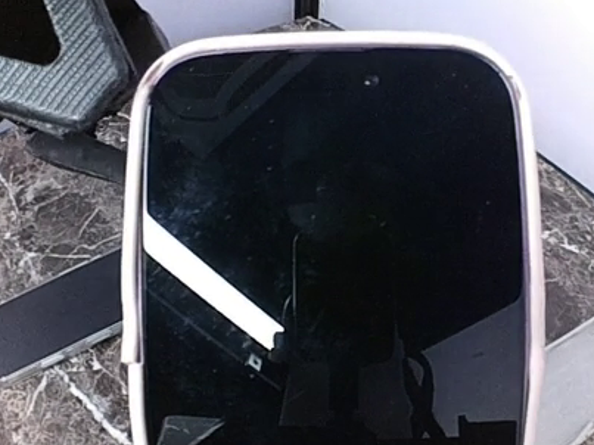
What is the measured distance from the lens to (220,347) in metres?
0.09

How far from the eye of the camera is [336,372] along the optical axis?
84 mm

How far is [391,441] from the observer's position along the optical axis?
82 millimetres

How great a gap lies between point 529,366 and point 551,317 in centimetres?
33.9

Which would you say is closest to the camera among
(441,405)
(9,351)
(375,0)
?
(441,405)

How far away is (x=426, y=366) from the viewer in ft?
0.27

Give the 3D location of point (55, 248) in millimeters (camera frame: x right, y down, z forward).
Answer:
(-217, 20, 417)

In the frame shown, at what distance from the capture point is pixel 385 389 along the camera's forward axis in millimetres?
83

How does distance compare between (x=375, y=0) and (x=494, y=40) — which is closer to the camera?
(x=494, y=40)

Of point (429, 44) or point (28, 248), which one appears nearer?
point (429, 44)

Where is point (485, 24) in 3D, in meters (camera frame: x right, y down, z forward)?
(0.217, -0.236, 0.535)

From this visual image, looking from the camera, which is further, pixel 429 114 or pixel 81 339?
pixel 81 339

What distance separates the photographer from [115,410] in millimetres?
319

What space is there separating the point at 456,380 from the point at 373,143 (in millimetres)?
44

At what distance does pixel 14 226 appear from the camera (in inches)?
17.14

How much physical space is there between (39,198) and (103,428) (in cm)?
25.6

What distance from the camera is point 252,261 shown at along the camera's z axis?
0.09 meters

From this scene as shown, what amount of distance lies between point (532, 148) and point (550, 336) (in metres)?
0.33

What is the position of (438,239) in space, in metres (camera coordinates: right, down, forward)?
(0.025, 0.003, 0.085)

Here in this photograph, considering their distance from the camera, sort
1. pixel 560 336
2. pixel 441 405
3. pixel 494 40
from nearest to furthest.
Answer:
1. pixel 441 405
2. pixel 560 336
3. pixel 494 40

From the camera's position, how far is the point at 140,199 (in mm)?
90

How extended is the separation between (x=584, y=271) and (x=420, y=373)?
40.2cm

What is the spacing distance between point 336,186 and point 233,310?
2.8 cm
